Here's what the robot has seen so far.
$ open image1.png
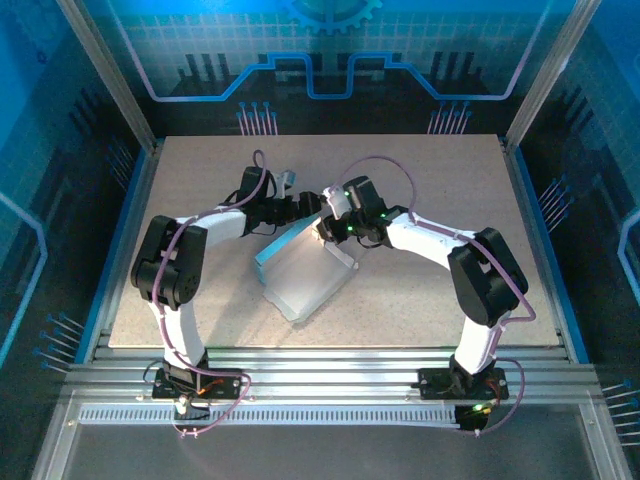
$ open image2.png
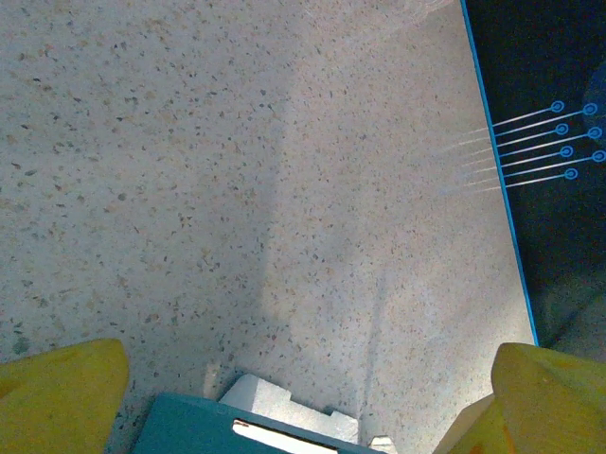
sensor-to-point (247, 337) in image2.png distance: 0.19 meters
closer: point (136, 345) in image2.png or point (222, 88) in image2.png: Point (136, 345) in image2.png
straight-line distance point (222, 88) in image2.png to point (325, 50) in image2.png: 0.12 meters
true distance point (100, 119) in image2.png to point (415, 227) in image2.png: 0.28 meters
